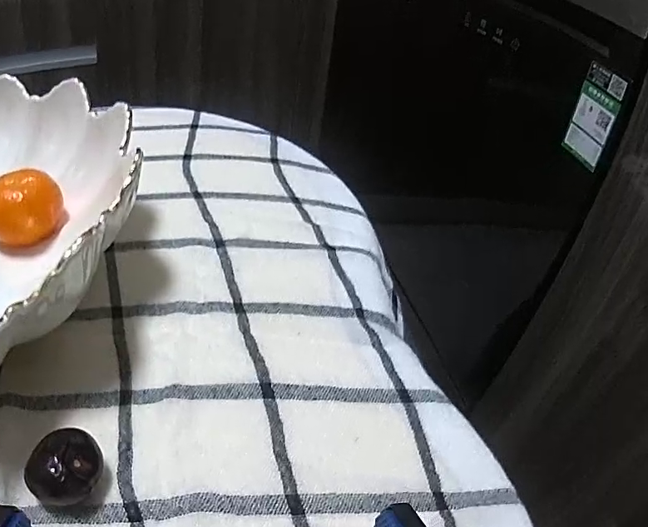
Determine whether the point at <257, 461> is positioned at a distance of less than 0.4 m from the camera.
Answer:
yes
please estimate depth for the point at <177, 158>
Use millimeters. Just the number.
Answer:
362
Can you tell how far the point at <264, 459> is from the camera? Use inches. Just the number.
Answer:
7
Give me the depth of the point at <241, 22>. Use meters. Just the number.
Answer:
0.82
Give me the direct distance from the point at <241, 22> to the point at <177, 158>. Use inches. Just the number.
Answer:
23
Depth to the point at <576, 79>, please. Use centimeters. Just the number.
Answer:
39
